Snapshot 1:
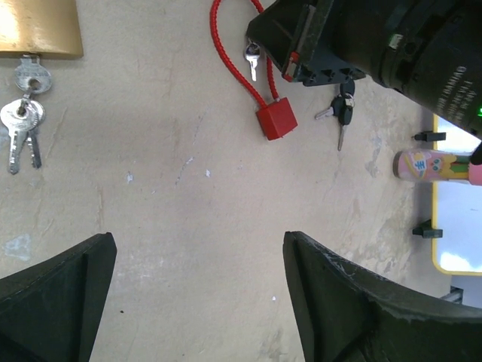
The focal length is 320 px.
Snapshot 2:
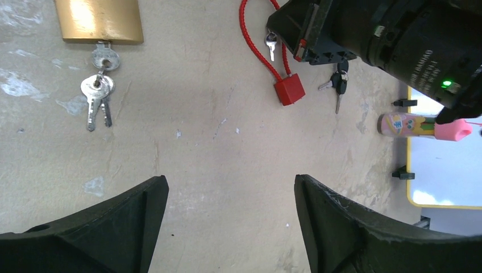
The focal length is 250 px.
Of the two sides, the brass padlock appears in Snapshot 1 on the left.
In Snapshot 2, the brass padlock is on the left.
